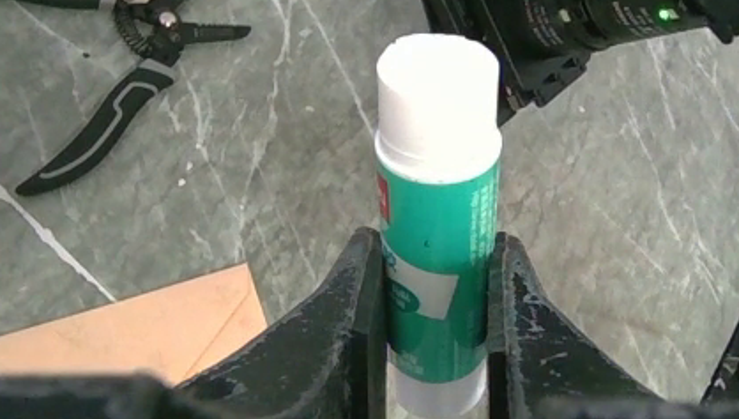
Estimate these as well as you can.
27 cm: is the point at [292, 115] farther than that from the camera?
yes

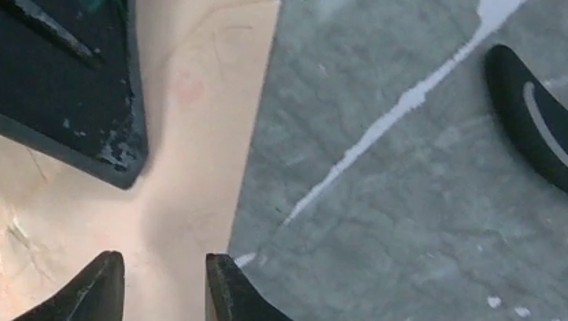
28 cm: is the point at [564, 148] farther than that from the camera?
no

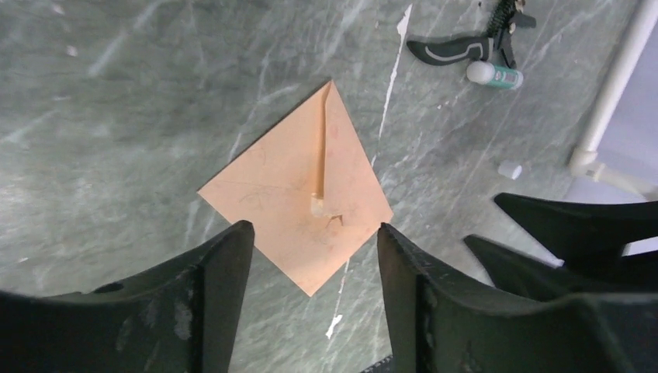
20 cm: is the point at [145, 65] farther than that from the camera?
no

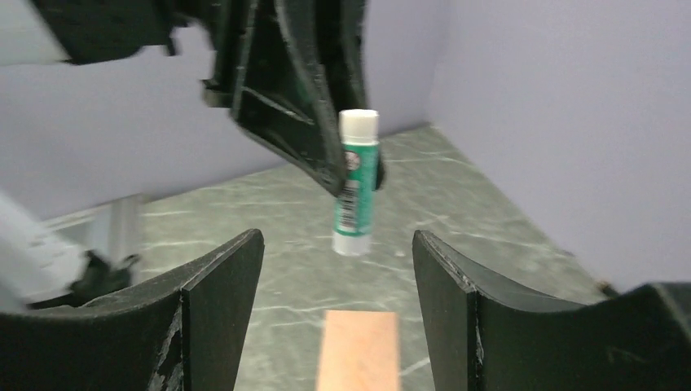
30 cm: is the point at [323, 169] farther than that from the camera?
no

